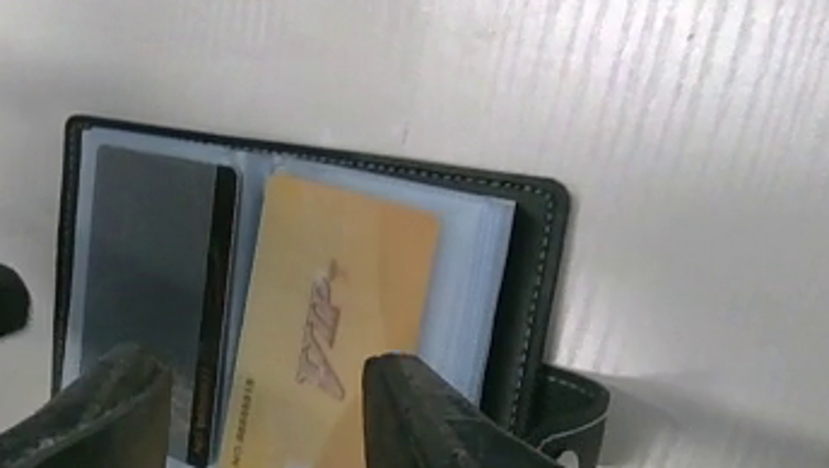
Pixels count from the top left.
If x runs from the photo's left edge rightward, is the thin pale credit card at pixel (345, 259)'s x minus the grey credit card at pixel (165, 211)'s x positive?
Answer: Yes
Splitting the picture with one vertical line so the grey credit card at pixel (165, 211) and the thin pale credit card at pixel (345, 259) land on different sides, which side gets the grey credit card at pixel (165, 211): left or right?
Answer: Left
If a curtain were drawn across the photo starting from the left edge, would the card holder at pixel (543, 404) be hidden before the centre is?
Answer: No
